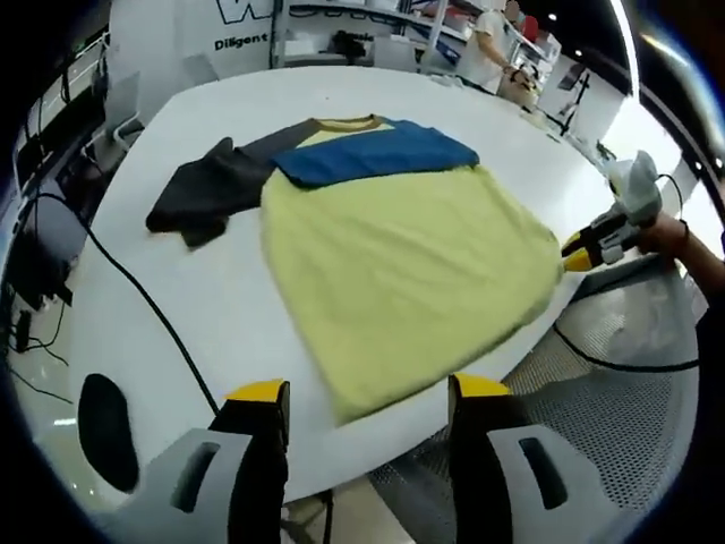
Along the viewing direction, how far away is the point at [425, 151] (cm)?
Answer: 32.2 cm
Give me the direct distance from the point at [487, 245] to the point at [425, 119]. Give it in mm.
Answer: 365 mm
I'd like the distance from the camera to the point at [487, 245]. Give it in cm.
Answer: 24.2 cm
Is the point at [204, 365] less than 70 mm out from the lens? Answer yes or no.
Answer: No
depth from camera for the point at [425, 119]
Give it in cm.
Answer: 44.2 cm
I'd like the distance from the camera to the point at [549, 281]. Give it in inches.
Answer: 9.2 in
